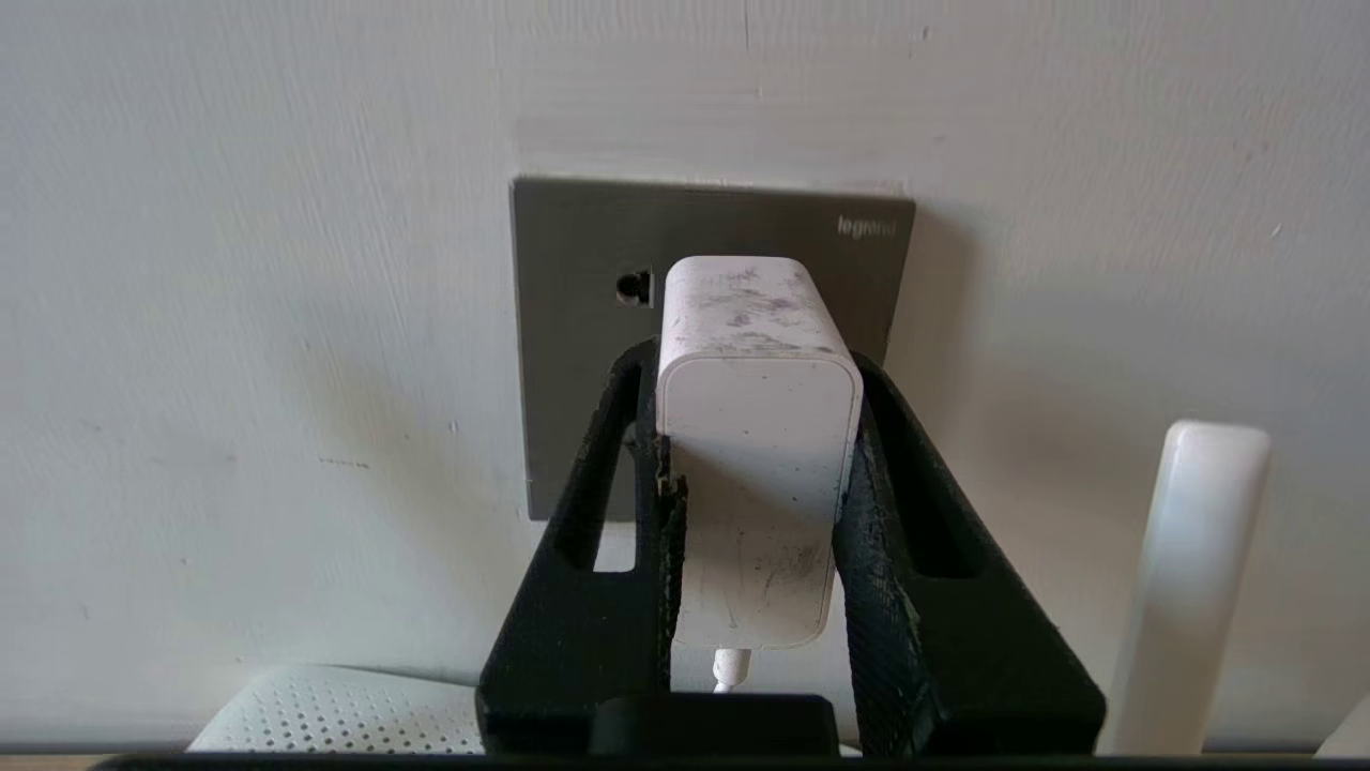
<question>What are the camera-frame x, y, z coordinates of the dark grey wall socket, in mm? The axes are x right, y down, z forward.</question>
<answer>-19, -37, 159</answer>
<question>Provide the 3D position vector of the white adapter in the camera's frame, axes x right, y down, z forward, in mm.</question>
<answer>10, -3, 99</answer>
